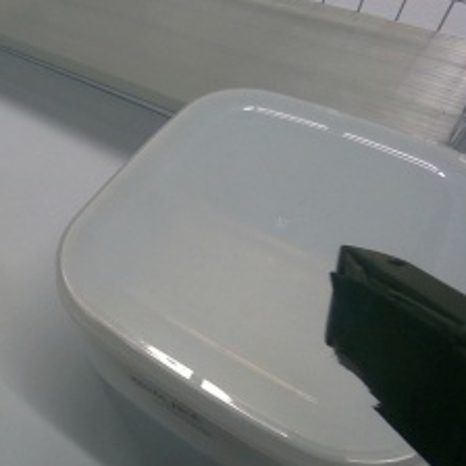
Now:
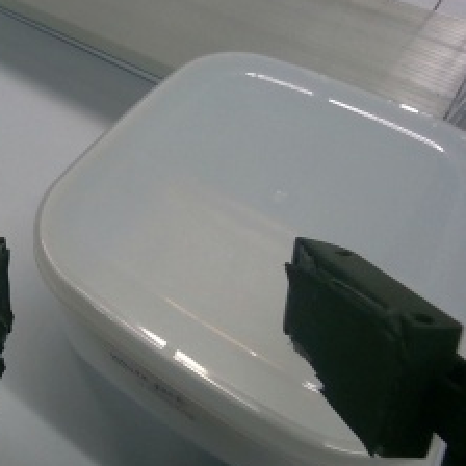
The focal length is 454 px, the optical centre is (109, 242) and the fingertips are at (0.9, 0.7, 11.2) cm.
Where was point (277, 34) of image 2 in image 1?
[284, 65]
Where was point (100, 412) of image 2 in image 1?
[125, 433]
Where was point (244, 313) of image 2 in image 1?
[264, 337]
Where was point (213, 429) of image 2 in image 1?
[240, 452]
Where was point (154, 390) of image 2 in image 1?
[179, 413]
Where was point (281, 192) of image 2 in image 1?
[284, 219]
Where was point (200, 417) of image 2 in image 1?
[229, 441]
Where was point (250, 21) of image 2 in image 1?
[257, 54]
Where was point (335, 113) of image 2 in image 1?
[339, 142]
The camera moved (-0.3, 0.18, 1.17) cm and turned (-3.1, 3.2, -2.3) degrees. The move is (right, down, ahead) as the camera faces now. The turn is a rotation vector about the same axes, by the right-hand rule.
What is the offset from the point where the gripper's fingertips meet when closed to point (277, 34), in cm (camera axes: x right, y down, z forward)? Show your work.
Same point in image 1: (284, 65)
Lens distortion: small, but the point shifts too little to triangulate reliably
Estimated depth ≈ 26.8 cm
Right of the camera = (x - centre x) · depth / focal length = (277 - 109) · 26.8 / 454 = 9.9 cm
Down from the camera = (y - centre y) · depth / focal length = (34 - 242) · 26.8 / 454 = -12.3 cm
Offset = (right, down, depth) - fingertips = (9.9, -12.3, 26.8) - (0.9, 0.7, 11.2) = (9.0, -13.0, 15.6) cm
Would closing now pinch that exact spot? no
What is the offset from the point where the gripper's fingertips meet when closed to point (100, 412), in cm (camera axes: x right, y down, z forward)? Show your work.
Same point in image 1: (125, 433)
Lens distortion: small
Corrected for the turn = (125, 433) rotated by (3.1, -3.2, 2.3) degrees = (93, 405)
Disparity in x = 93 - 100 = -7 px, too small to triangulate
Estimated depth ≈ 16.1 cm
Right of the camera = (x - centre x) · depth / focal length = (100 - 109) · 16.1 / 454 = -0.3 cm
Down from the camera = (y - centre y) · depth / focal length = (412 - 242) · 16.1 / 454 = 6.0 cm
Offset = (right, down, depth) - fingertips = (-0.3, 6.0, 16.1) - (0.9, 0.7, 11.2) = (-1.2, 5.3, 4.9) cm
Would closing now pinch that exact spot? no
